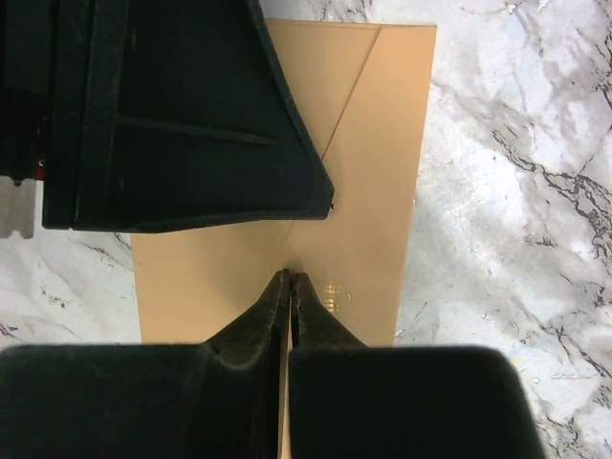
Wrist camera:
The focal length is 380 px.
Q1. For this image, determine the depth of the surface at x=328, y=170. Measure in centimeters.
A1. 13.8

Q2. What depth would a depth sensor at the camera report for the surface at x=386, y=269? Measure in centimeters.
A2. 14.9

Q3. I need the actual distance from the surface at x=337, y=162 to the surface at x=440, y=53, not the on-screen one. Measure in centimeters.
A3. 5.0

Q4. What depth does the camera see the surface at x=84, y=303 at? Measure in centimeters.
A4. 16.5

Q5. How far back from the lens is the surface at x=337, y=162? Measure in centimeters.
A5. 13.6

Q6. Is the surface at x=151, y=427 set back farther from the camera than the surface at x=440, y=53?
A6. No

